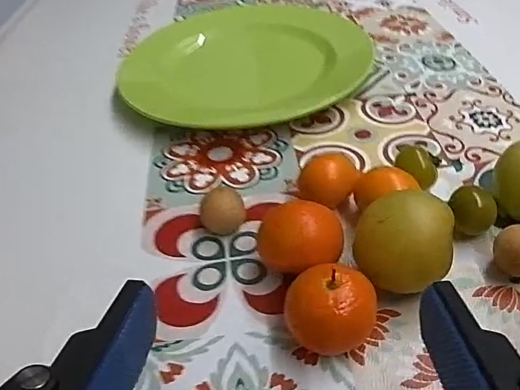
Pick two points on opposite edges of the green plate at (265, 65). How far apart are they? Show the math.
Physical size ≈ 21.5 cm
Edge pixels: (117, 73), (372, 60)
Size in the image = √((372 − 117)² + (73 − 60)²) = 255 px
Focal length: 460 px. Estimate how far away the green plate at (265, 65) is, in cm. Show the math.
Distance from the camera = focal length × physical size ÷ size in the image = 460 × 21.5 ÷ 255 = 38.8 cm
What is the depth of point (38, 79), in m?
0.427
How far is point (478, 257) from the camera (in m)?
0.231
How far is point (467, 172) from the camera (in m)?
0.283
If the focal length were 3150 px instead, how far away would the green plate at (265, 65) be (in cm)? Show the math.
Distance from the camera = focal length × physical size ÷ size in the image = 3150 × 21.5 ÷ 255 = 265.6 cm
